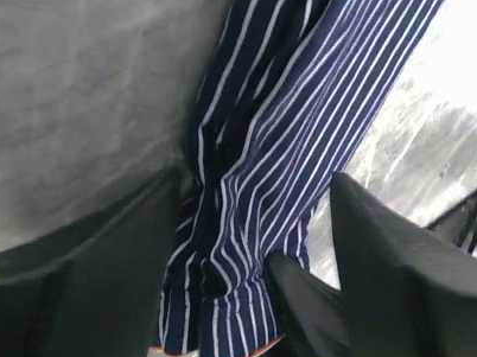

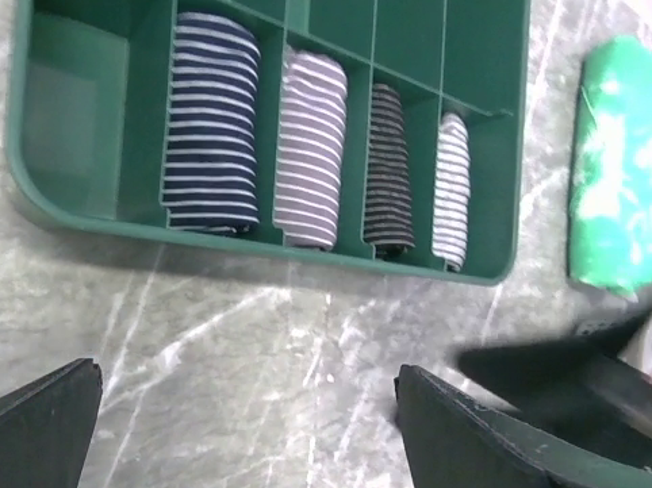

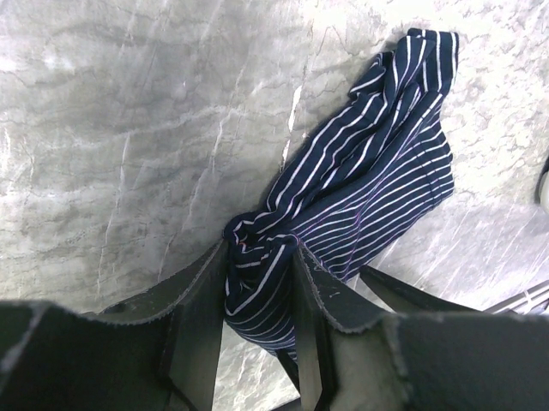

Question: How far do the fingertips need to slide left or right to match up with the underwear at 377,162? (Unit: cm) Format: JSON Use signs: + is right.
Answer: {"right_cm": 5.6}

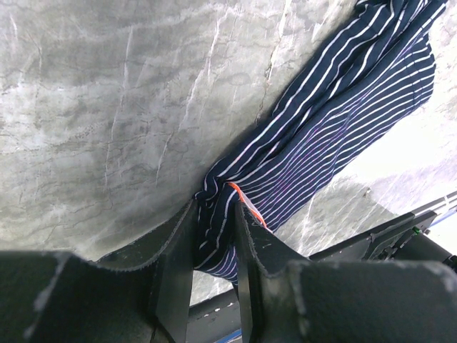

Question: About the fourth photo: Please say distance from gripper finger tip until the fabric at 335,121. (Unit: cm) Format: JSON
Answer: {"answer_cm": 8.7}

